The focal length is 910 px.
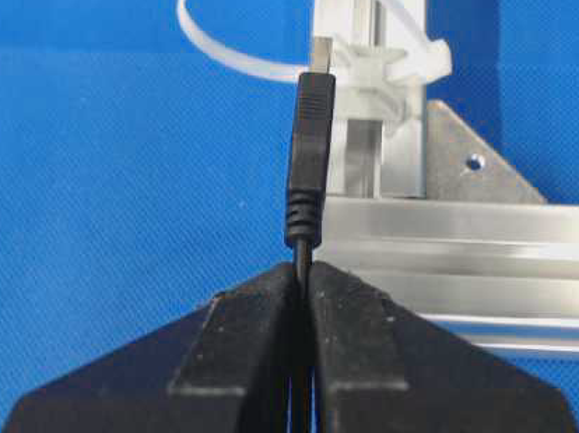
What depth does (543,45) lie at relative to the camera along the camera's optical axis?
26.3 cm

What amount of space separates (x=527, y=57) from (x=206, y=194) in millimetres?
100

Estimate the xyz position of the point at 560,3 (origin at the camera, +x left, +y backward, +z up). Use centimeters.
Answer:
(-8.0, -26.9, 6.3)

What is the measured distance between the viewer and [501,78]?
10.21 inches

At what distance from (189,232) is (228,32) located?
0.066 meters

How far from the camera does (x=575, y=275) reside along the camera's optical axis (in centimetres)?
21.0

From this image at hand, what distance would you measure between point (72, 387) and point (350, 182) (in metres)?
0.141

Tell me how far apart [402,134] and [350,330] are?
0.404ft

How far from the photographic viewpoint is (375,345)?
3.86 inches

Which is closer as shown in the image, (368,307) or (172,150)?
(368,307)

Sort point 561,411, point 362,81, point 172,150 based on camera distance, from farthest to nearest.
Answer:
point 172,150 > point 362,81 > point 561,411

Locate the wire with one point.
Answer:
(304, 250)

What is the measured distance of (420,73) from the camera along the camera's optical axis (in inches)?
8.62

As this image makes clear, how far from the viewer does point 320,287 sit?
0.132 meters

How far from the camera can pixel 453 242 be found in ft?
0.689

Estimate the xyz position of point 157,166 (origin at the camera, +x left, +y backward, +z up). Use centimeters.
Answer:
(3.7, -25.6, 1.4)

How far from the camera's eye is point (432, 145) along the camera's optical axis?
22.6 cm

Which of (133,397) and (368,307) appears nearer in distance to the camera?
(133,397)
